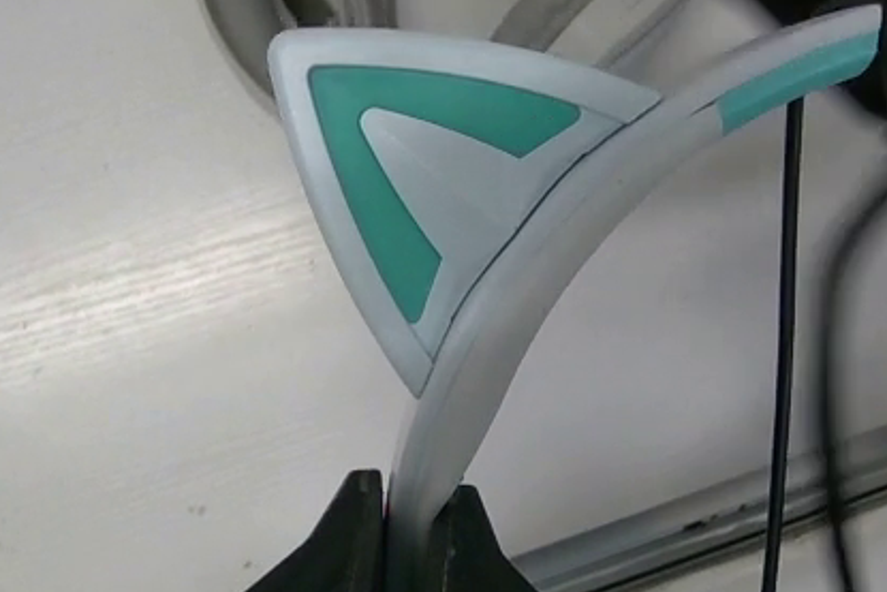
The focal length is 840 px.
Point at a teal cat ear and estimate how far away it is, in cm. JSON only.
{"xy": [430, 142], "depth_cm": 11.6}
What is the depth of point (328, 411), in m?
0.444
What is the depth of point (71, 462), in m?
0.434
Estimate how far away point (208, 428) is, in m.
0.439
